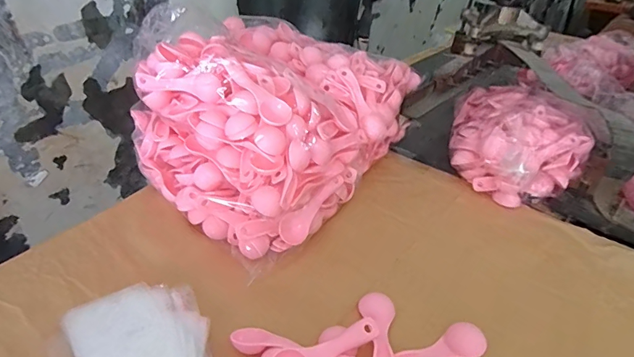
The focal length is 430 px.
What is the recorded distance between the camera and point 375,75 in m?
0.637

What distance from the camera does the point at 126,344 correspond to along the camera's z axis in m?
0.355

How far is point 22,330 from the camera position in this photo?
1.263 ft

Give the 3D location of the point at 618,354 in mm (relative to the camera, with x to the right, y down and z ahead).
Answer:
(278, 163, 408)

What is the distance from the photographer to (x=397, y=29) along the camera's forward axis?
1921 millimetres

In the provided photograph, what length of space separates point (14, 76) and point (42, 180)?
9.52 inches

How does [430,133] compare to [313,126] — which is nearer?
[313,126]

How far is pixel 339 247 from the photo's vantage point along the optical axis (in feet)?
1.638

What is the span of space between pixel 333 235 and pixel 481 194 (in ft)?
0.793

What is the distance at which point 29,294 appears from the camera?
0.420 meters

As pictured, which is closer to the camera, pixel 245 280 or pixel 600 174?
pixel 245 280

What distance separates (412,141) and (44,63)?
76.4 cm

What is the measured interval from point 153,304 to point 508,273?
0.382 meters

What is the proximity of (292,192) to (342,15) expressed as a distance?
127.2cm

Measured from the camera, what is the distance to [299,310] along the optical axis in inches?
17.29

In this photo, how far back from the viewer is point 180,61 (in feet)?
1.653

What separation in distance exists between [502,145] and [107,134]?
883 millimetres

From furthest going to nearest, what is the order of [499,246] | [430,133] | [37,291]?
[430,133], [499,246], [37,291]

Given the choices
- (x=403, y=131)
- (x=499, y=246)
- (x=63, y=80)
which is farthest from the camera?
(x=63, y=80)

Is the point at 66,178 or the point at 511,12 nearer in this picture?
the point at 511,12

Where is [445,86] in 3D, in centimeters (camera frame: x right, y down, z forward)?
(21.3, -15.3, 73.4)

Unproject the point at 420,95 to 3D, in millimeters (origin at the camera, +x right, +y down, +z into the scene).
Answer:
(162, -131, 695)

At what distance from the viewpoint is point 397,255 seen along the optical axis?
1.652 ft
